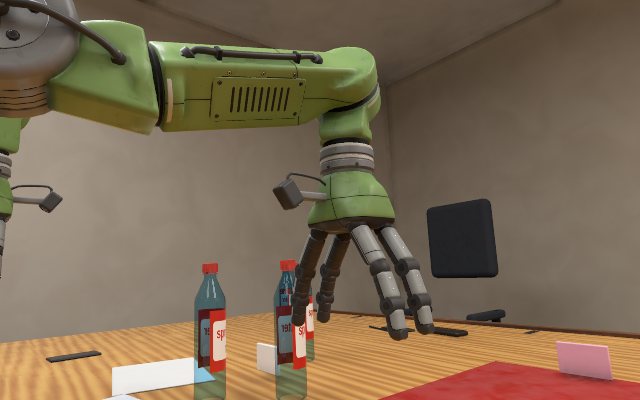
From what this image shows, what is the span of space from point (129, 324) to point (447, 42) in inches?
151.61

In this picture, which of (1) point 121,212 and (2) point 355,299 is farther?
(2) point 355,299

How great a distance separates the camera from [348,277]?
429.3cm

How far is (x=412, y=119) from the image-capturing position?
15.699ft

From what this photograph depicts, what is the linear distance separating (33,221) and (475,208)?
290.1cm

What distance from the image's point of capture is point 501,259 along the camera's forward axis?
3835mm

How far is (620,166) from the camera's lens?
315.2 cm

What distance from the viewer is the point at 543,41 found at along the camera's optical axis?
12.051 ft

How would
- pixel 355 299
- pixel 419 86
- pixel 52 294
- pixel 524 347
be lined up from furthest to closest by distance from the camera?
pixel 419 86, pixel 355 299, pixel 52 294, pixel 524 347

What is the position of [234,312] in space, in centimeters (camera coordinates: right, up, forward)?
(-71.5, -94.1, 345.0)

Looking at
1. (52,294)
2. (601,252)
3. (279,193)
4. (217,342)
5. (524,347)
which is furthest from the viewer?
(601,252)

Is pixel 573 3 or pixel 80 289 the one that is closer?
pixel 80 289

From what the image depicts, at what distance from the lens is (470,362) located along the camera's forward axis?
100.2 cm

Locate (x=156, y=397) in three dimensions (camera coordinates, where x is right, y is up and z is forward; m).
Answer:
(-0.327, -0.395, 0.825)

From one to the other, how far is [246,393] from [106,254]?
2.50 metres

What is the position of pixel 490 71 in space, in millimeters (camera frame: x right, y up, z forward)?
(1677, 1264, 4055)

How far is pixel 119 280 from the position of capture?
2.95m

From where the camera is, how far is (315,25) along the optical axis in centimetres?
380.4

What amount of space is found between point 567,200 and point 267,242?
101.77 inches

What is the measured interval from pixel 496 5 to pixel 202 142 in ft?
9.29

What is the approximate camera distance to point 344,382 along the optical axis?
2.869 ft

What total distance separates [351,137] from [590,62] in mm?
3801
